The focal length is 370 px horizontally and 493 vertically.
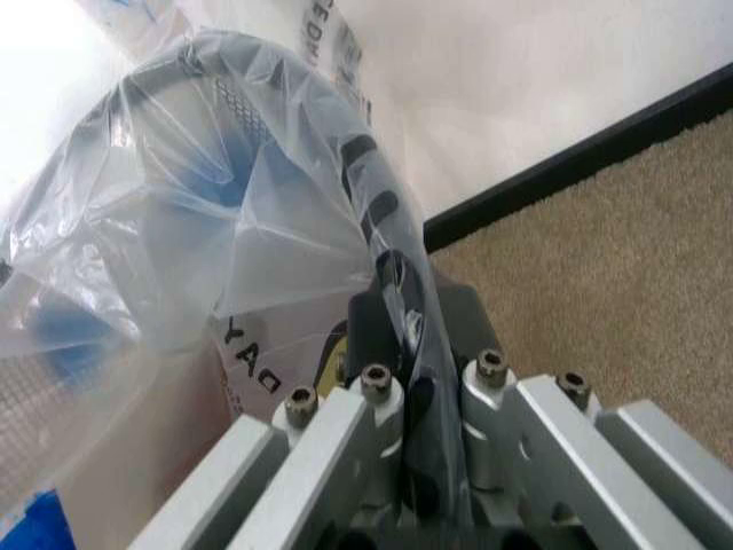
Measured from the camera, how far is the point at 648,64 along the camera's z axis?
15.04 inches

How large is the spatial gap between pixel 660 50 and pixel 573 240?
16.9 cm

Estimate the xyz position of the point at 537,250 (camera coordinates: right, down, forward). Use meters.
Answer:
(0.229, -0.028, 0.488)

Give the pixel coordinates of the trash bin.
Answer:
(379, 229)

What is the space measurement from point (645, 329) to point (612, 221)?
104mm

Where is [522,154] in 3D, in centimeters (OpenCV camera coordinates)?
(19.8, -11.7, 46.2)

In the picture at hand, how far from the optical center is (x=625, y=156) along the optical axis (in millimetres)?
450

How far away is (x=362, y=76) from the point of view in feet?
1.32

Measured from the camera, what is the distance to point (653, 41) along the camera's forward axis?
0.37 meters

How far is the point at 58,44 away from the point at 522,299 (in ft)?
1.87

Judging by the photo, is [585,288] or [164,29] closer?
[164,29]

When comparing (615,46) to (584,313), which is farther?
(584,313)

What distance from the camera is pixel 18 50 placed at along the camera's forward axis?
388mm

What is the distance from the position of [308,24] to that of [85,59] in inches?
9.61

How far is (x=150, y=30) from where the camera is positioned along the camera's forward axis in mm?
345

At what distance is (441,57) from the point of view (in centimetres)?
38.5

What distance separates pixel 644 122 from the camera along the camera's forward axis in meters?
0.42

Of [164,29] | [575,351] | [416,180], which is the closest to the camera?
[164,29]
